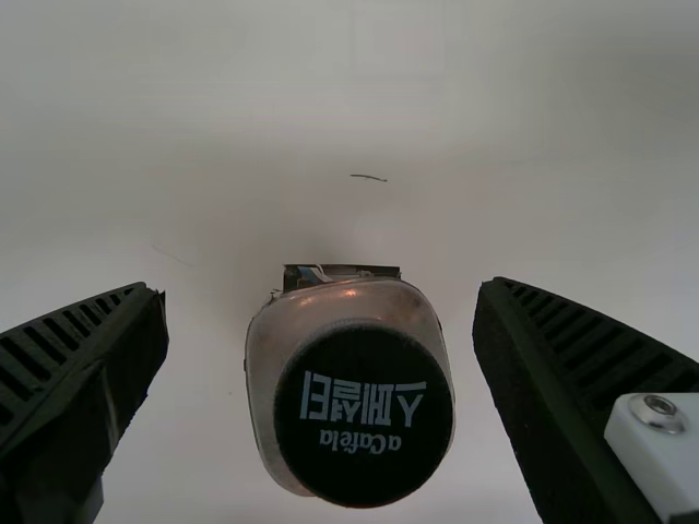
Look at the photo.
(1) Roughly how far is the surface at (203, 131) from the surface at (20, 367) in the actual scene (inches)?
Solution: About 8.4 inches.
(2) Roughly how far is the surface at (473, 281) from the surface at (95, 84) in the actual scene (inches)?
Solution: About 10.5 inches.
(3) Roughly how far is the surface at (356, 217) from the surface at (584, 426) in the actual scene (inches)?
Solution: About 8.1 inches.
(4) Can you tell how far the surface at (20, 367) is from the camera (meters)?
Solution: Maybe 0.079 meters.
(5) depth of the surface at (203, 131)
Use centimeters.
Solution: Depth: 26.6 centimeters.
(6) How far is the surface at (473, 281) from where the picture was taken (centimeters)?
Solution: Close to 26.4 centimeters.
